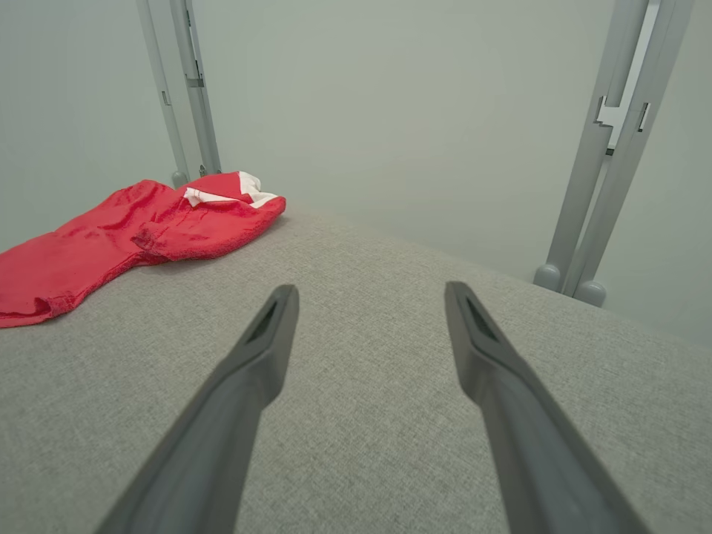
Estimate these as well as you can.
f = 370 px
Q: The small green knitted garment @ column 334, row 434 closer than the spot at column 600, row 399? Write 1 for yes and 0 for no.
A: I can't find the small green knitted garment in this picture.
Q: Work out how far the garment @ column 99, row 249 is from the camera's viewpoint. (in cm) No need to be exact. Reply in plain English.
A: That's 38 cm.
